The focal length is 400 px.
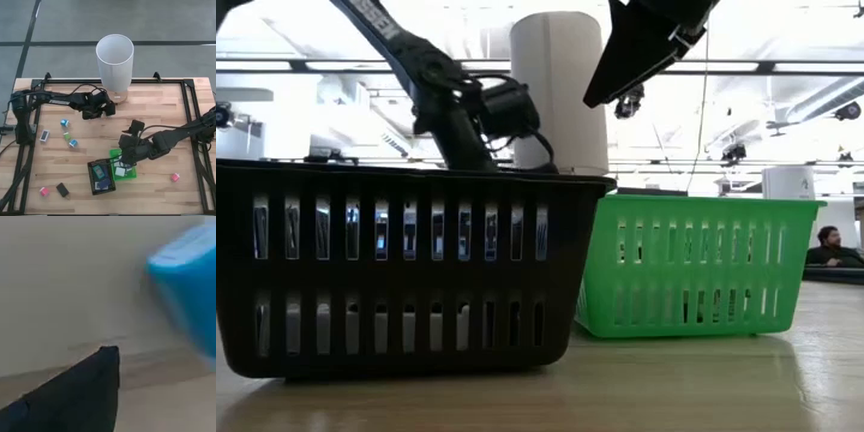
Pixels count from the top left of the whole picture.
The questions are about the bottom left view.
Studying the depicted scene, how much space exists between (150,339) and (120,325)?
11mm

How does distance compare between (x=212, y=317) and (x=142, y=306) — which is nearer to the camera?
(x=212, y=317)

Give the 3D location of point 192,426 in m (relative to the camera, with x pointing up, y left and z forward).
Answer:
(-0.035, -0.029, 0.135)

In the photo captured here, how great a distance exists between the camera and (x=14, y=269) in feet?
0.35

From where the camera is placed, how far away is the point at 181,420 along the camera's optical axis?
5.23 inches

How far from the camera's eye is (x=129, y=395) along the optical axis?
125 millimetres

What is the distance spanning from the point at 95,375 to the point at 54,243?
3.9cm

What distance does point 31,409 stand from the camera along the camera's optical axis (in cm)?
7.4

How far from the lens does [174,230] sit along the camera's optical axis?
0.11 m

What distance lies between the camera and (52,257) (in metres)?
0.11

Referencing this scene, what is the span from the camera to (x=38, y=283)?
11.0 centimetres

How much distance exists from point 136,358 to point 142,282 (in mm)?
23

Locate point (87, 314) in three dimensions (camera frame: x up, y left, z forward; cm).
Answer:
(0.3, 0.5, 11.5)

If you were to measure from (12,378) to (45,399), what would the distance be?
4.0cm

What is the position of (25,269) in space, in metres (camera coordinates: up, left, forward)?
(0.014, 0.021, 0.108)

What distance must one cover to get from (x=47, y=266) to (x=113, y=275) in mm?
18

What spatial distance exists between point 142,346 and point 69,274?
3.1 cm

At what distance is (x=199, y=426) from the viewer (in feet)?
0.45

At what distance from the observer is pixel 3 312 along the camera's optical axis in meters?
0.11
